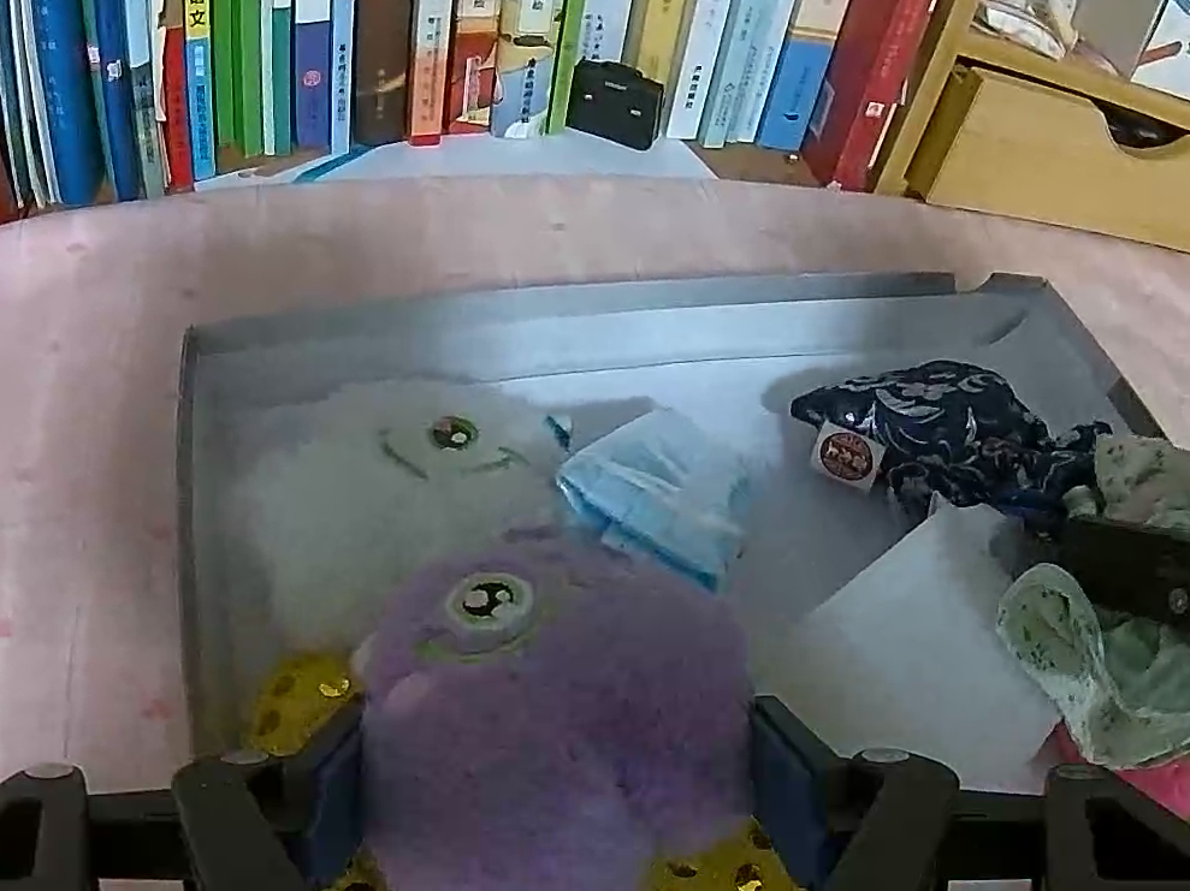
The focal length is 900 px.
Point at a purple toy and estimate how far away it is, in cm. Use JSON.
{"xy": [560, 694], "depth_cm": 12.7}
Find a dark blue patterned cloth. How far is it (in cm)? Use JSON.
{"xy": [953, 428], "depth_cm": 23.1}
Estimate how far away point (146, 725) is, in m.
0.184
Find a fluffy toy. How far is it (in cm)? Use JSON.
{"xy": [392, 476], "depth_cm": 19.0}
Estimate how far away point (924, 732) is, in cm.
16.3
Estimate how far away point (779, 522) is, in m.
0.245
